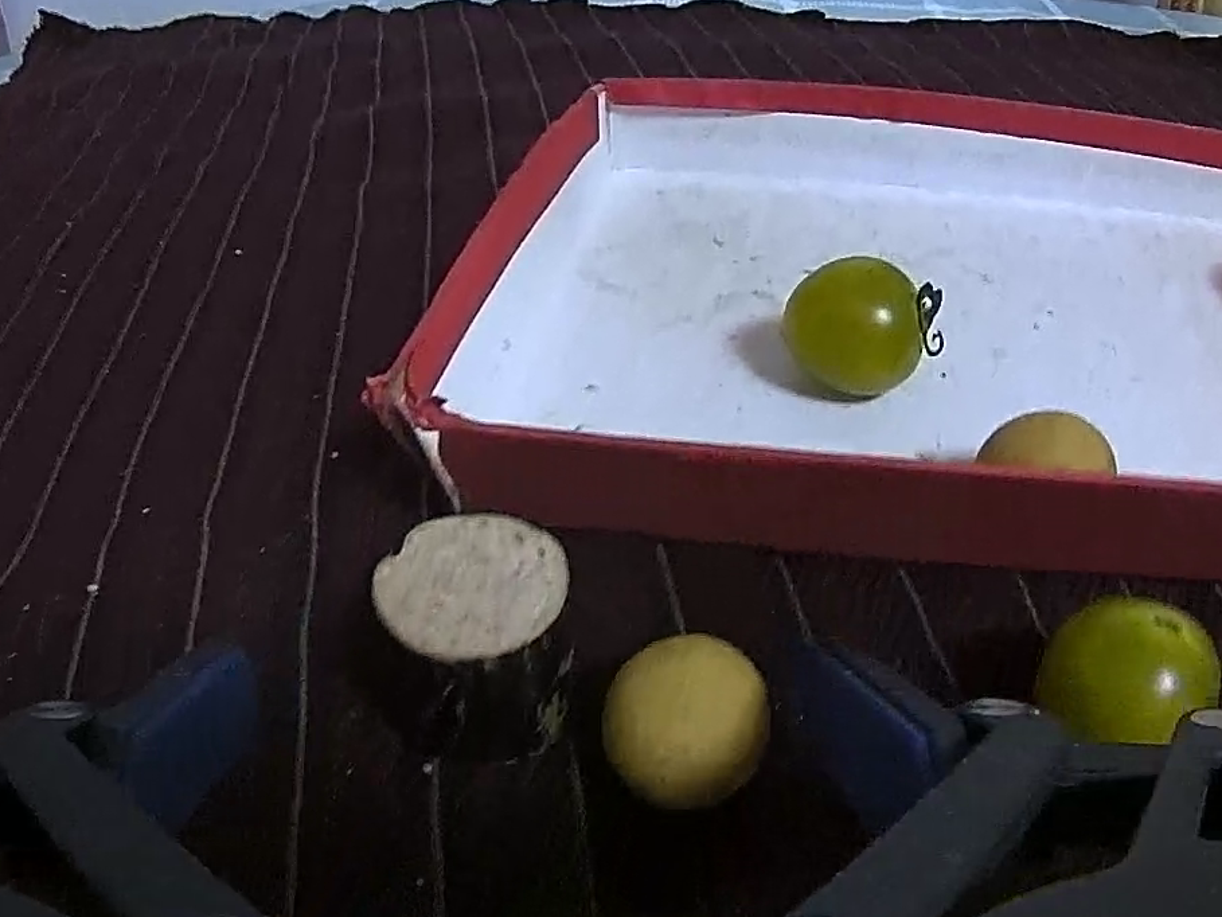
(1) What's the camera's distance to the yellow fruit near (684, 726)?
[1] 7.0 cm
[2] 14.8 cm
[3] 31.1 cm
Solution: 2
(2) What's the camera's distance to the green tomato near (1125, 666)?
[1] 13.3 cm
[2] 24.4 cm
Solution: 1
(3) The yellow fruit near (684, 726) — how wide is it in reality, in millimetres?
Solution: 26 mm
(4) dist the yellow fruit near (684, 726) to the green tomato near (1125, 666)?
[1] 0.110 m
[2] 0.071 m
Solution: 2
